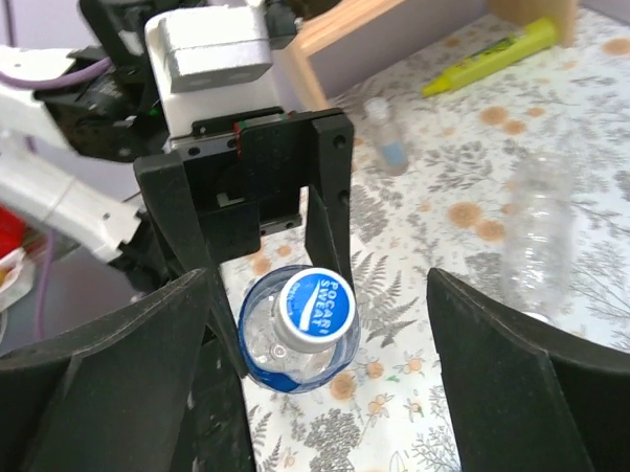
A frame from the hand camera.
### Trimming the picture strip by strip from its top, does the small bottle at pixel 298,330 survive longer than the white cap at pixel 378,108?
yes

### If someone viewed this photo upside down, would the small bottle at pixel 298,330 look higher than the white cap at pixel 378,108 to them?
yes

